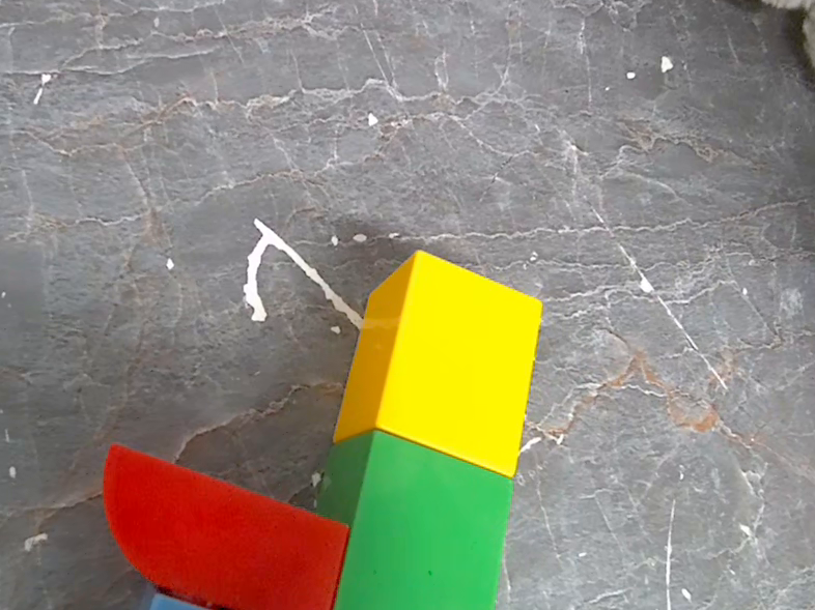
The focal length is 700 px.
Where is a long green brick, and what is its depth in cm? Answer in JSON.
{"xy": [421, 504], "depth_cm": 13.8}
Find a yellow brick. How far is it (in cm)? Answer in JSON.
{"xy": [442, 367], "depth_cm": 14.7}
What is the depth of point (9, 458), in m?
0.150
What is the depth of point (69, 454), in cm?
15.3
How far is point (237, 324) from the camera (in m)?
0.171
